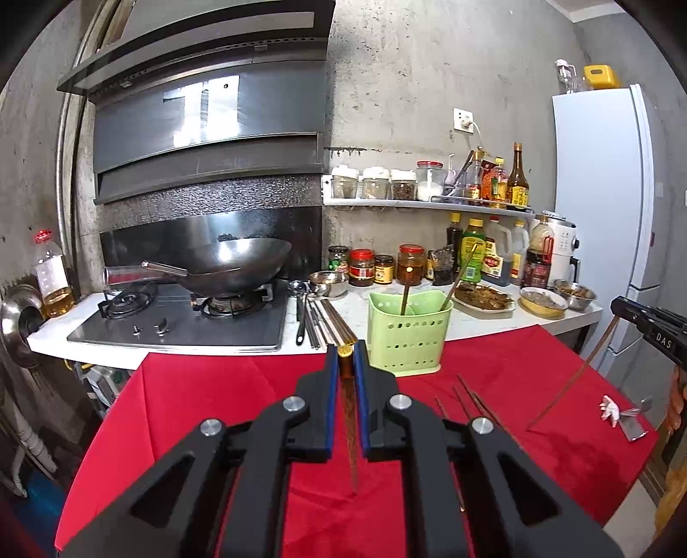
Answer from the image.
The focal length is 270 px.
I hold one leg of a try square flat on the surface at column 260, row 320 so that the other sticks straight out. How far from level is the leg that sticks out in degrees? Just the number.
88
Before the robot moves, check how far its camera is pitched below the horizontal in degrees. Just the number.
19
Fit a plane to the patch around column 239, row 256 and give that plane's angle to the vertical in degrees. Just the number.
33
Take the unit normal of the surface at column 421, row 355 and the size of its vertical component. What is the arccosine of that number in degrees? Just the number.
88
